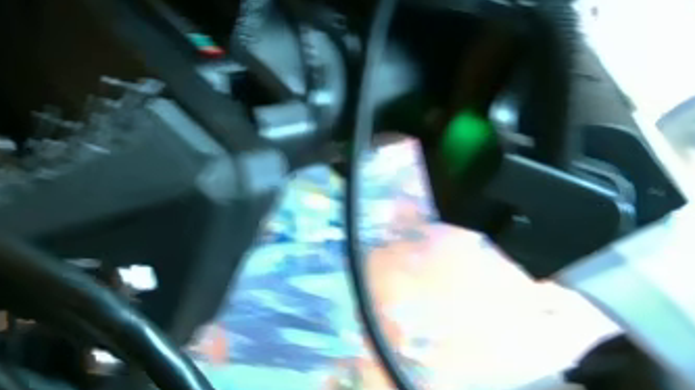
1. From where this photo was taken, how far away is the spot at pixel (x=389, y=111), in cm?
I'd estimate 21 centimeters.
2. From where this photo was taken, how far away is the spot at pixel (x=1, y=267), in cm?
I'd estimate 8 centimeters.
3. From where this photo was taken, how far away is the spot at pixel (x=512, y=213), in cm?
I'd estimate 22 centimeters.
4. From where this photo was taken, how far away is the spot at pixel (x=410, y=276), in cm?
I'd estimate 111 centimeters.
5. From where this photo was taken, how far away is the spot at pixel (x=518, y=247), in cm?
I'd estimate 23 centimeters.
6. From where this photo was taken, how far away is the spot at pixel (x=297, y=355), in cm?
I'd estimate 121 centimeters.
